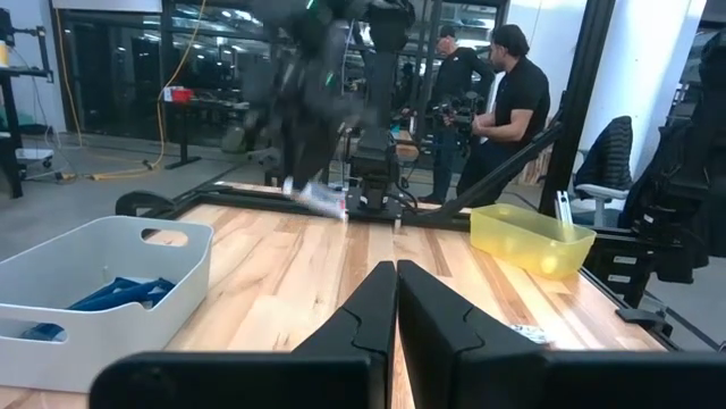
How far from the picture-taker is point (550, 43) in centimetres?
360.9

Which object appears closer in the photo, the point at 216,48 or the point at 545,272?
the point at 545,272

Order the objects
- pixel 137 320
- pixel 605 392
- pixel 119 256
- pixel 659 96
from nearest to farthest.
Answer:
1. pixel 605 392
2. pixel 137 320
3. pixel 119 256
4. pixel 659 96

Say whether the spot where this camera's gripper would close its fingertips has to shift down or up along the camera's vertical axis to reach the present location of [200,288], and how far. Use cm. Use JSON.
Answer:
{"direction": "down", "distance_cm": 7.1}

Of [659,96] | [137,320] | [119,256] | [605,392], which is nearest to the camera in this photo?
[605,392]

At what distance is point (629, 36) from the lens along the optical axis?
125.63 inches

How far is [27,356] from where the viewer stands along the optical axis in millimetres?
278

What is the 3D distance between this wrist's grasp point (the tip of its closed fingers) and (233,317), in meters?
0.361

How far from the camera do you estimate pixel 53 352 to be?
27.7cm

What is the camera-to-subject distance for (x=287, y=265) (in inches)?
21.58

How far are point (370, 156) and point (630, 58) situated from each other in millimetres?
3603

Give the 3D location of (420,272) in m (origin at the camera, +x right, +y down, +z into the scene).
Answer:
(0.014, 0.017, 0.096)

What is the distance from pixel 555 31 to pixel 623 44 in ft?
2.051

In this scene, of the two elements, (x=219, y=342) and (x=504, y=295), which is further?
(x=504, y=295)

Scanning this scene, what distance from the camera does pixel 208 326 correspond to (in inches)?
15.55

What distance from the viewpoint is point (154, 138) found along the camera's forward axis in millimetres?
4137

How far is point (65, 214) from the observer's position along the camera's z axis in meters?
2.505

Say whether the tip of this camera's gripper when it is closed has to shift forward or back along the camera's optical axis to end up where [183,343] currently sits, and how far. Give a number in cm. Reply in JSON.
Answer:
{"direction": "forward", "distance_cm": 25.6}

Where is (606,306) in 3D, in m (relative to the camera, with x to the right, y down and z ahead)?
(0.359, 0.146, 0.543)

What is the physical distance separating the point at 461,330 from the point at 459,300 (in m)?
0.013

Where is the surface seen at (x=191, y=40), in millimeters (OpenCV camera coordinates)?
(-1803, -1726, 3752)

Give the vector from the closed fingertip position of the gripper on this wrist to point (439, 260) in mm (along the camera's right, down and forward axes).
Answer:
(117, 72, 525)

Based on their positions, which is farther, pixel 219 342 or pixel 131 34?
pixel 131 34

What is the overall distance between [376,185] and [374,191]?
0.039 ft

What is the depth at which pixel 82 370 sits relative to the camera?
285mm

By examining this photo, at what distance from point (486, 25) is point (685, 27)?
164.0cm

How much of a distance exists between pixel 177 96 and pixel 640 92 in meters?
4.309
